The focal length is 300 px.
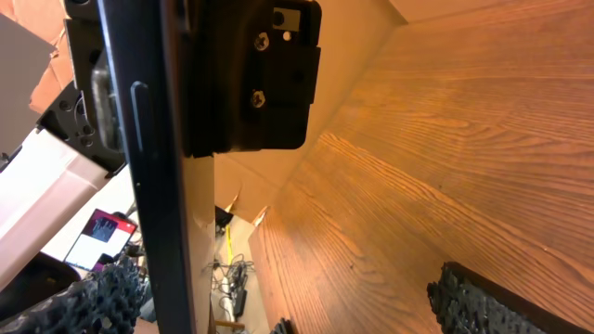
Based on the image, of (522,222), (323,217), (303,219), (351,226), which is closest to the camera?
(522,222)

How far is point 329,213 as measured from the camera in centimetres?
66.9

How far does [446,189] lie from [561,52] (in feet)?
0.803

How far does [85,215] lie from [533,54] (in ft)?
9.761

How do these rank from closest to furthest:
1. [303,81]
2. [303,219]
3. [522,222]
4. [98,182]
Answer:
1. [303,81]
2. [98,182]
3. [522,222]
4. [303,219]

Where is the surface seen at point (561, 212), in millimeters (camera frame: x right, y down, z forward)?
(289, 51, 321)

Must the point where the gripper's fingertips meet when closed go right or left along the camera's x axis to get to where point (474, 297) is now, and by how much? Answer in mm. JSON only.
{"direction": "right", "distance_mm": 47}

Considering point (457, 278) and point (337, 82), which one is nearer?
point (457, 278)

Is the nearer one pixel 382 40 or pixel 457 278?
pixel 457 278

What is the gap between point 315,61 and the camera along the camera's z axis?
131 millimetres

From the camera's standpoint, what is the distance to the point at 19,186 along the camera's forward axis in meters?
0.210

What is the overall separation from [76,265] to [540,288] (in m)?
2.989

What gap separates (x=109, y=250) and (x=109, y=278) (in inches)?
112.66

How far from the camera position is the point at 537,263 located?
316 millimetres

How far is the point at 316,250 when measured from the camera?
2.106 feet

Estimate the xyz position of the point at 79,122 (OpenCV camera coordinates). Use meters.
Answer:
(-0.139, -0.028, 0.192)

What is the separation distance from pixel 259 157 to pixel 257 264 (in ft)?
1.012

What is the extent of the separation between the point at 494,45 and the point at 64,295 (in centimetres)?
65.9

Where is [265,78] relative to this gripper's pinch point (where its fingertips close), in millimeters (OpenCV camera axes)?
(-11, -70, 26)

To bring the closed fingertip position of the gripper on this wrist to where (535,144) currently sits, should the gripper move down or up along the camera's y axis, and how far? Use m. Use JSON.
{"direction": "up", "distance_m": 0.062}

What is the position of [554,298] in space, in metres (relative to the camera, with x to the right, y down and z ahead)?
(0.254, 0.129, 0.290)

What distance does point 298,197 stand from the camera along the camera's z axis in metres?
0.834

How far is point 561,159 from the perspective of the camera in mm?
348

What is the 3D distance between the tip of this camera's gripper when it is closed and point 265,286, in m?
0.691

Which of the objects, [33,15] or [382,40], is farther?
[382,40]

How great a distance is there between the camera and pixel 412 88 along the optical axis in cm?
65.8

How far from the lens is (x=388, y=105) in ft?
2.313
